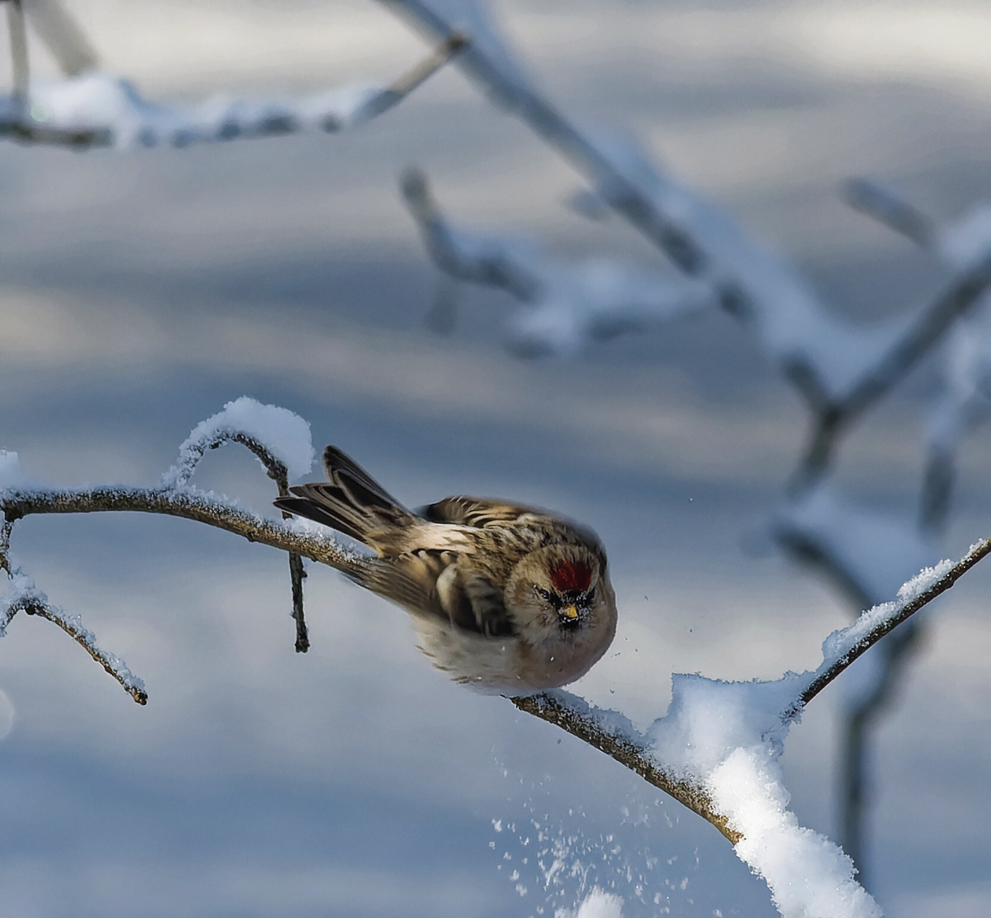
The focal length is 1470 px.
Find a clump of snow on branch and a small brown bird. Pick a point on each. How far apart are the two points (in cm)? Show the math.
Clump of snow on branch: at (254, 427), depth ≈ 43.9 cm
Small brown bird: at (475, 580), depth ≈ 48.9 cm
Gap in the image plane ≈ 8.2 cm
Depth gap = 48.9 − 43.9 = 5.0 cm
Total distance = √(gap in the image plane² + depth gap²) = √(8.2² + 5.0²) = 9.6 cm
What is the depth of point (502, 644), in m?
0.472
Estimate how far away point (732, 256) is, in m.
0.728
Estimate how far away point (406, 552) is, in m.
0.487
